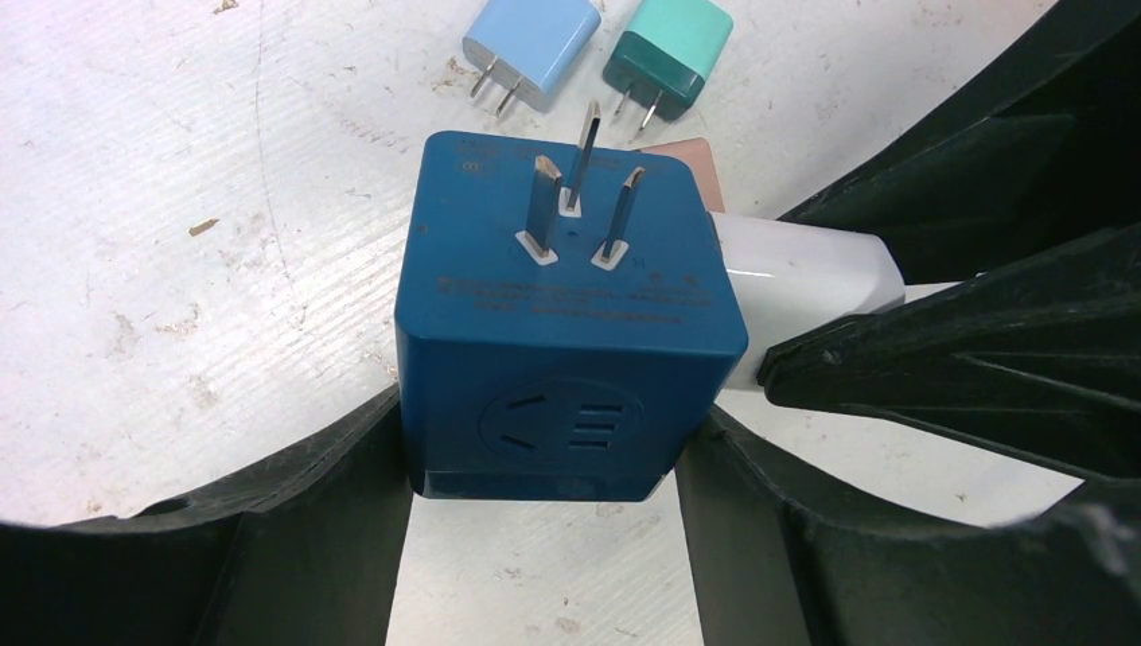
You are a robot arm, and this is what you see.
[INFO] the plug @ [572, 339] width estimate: 6 centimeters.
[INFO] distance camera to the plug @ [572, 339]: 9 centimeters.
